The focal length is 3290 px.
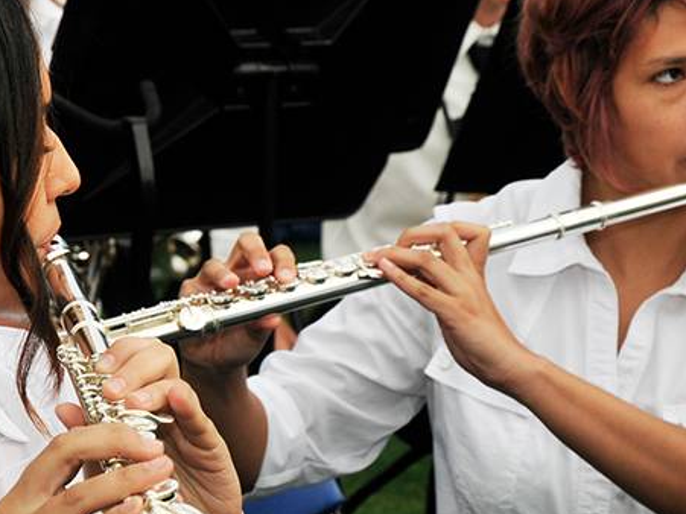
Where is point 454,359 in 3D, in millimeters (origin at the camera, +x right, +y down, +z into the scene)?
(131, 121, 3875)

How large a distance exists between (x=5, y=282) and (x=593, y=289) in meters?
1.41

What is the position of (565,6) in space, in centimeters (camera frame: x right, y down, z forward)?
(28, -31, 414)

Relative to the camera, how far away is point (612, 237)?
13.8ft

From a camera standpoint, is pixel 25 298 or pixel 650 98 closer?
pixel 25 298

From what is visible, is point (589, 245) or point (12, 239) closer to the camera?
point (12, 239)

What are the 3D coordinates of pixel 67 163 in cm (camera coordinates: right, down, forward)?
(-25, -8, 298)

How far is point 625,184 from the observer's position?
4183mm

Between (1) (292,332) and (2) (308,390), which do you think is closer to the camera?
(2) (308,390)

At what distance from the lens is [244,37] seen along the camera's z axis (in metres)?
5.28

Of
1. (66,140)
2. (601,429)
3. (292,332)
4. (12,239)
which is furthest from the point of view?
(292,332)

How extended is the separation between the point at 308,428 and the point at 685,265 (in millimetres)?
519

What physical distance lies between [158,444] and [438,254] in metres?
1.30

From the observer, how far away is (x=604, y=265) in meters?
4.17

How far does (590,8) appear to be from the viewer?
4.06 meters

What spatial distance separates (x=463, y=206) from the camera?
438 centimetres

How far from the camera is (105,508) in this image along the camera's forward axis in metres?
2.31

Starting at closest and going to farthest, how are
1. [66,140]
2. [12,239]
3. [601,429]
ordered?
[12,239], [601,429], [66,140]

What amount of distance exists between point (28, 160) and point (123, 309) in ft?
14.0

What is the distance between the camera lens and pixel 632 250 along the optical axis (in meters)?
4.19

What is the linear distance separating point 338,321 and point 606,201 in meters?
0.38

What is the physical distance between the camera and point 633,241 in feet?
13.8

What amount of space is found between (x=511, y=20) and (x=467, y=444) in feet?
5.20
